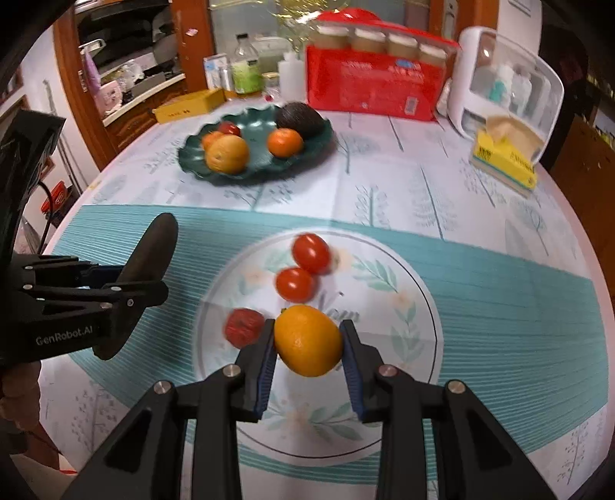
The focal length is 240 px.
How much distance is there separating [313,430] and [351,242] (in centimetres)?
16.6

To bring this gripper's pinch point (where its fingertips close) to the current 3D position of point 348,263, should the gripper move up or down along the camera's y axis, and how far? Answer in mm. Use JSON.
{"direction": "up", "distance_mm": 37}

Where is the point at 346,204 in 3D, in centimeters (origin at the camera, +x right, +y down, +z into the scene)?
(4.2, -6.5, 25.0)

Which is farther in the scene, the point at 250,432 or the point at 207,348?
the point at 207,348

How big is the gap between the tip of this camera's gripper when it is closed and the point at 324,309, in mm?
56

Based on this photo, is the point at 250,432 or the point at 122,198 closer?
the point at 250,432

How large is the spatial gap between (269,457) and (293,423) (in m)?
0.032

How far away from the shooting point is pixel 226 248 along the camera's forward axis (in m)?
0.220

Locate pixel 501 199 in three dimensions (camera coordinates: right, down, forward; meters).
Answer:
(0.305, -0.103, 0.267)

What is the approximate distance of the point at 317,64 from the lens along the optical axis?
32.1 centimetres

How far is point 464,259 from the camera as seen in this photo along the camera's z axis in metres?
0.207

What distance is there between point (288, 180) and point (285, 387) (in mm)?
228

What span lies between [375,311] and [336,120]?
376 millimetres

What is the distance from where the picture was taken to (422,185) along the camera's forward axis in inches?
10.76

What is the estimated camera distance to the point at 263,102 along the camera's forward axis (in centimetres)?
47.2

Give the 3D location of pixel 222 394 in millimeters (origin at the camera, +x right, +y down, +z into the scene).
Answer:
(-26, 40, 60)

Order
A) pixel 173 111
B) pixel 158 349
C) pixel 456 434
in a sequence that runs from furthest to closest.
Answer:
1. pixel 173 111
2. pixel 158 349
3. pixel 456 434

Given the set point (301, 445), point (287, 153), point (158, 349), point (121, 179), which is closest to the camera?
point (301, 445)

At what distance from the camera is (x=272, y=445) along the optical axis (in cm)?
12.6

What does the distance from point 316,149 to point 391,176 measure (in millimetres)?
105

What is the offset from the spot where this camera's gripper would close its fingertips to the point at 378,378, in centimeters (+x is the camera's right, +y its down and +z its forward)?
(2.2, 0.2, -5.9)

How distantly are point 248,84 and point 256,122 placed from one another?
0.218 meters

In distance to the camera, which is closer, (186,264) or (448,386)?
(448,386)

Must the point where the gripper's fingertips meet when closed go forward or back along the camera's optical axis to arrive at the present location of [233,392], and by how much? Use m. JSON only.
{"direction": "back", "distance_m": 0.063}

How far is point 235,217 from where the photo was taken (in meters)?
0.243

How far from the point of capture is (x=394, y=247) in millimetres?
217

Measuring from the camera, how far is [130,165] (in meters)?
0.348
